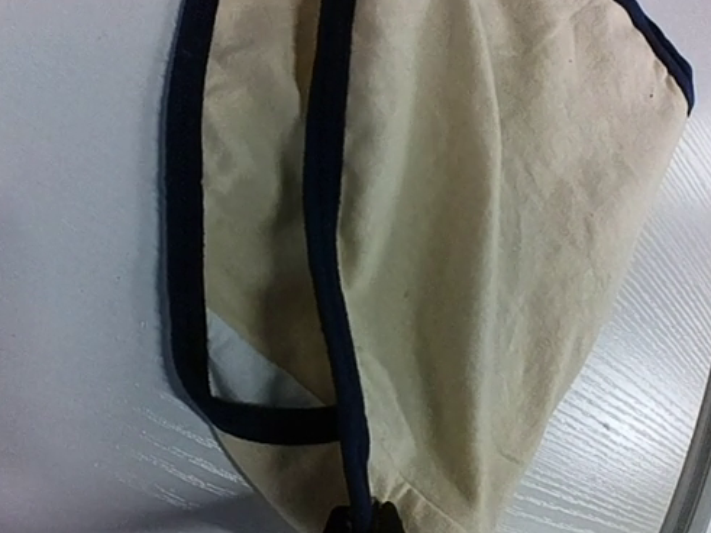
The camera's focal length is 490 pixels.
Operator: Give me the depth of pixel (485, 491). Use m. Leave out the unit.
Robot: 0.116
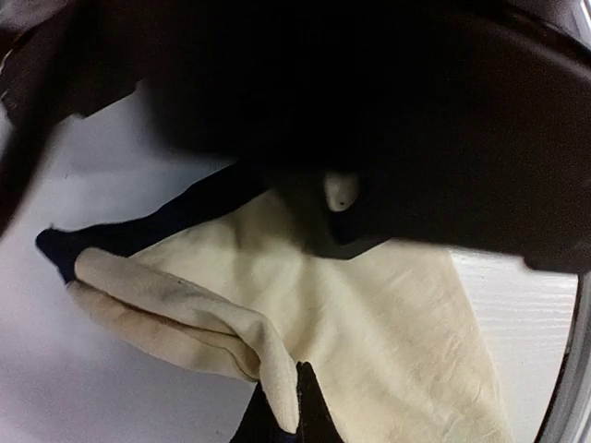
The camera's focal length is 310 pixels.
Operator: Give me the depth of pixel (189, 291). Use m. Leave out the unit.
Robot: 0.116
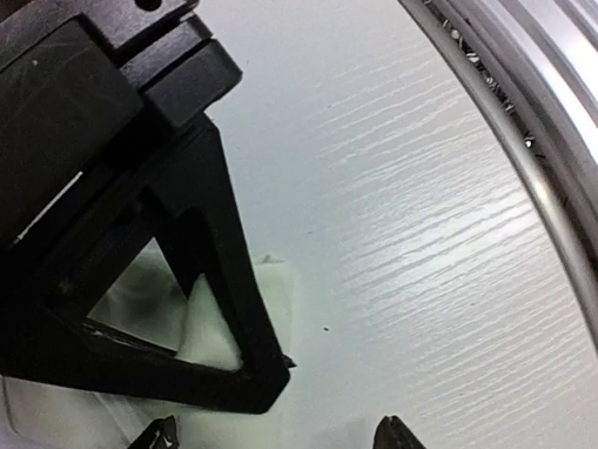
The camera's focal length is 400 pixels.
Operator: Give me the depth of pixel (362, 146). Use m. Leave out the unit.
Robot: 0.145
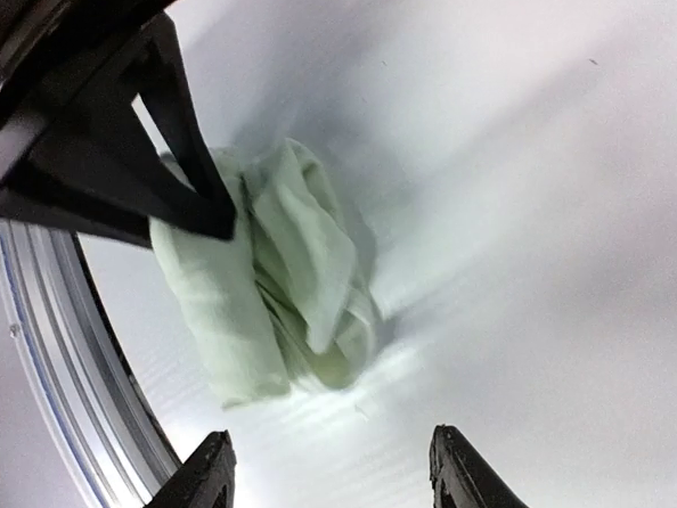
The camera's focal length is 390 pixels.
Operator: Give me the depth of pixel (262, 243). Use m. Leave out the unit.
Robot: 0.132
